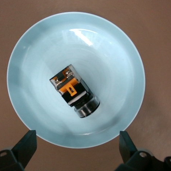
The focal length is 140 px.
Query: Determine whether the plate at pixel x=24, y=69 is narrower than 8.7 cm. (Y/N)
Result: N
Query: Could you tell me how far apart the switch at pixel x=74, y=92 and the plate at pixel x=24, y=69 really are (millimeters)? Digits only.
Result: 84
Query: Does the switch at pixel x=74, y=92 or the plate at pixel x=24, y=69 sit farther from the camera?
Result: plate
